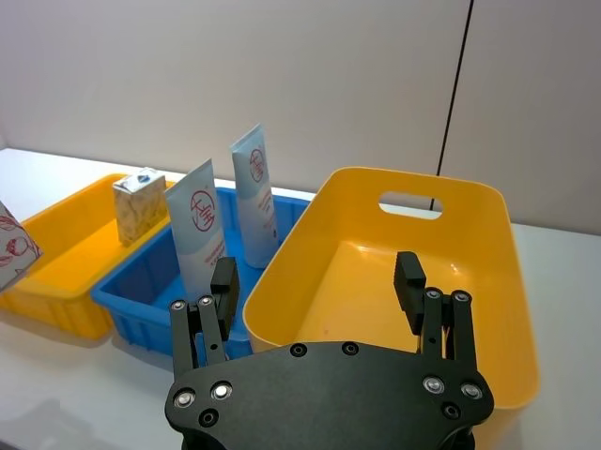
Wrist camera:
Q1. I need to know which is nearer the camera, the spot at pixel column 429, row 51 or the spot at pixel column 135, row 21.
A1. The spot at pixel column 429, row 51

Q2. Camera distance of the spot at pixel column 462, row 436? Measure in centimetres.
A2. 9.9 centimetres

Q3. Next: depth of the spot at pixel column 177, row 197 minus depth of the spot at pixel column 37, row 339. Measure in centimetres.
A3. -8.4 centimetres

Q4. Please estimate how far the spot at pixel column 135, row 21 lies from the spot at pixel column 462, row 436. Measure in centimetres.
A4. 71.8 centimetres

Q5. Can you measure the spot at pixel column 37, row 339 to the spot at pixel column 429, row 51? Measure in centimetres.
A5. 59.7 centimetres

